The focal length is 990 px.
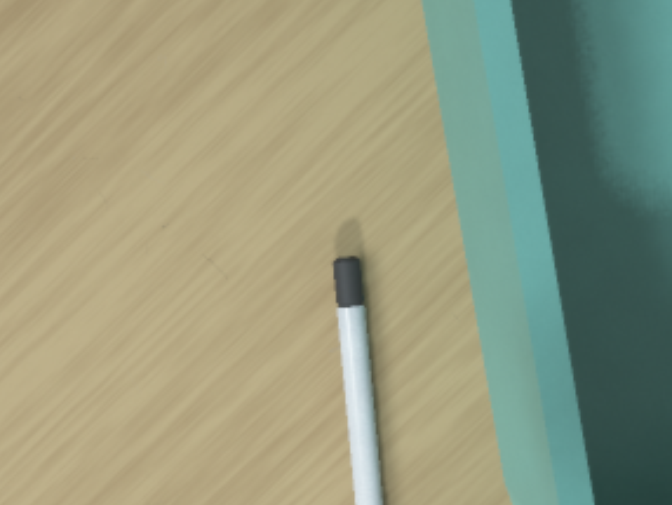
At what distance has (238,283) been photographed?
0.275m

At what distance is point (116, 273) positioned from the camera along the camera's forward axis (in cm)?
27.3

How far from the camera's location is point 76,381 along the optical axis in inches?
10.79

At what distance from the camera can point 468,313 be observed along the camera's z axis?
280 mm

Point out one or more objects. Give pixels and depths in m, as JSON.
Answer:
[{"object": "pen", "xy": [360, 426], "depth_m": 0.272}]

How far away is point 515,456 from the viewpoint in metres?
0.260

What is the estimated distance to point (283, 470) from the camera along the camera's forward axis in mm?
279
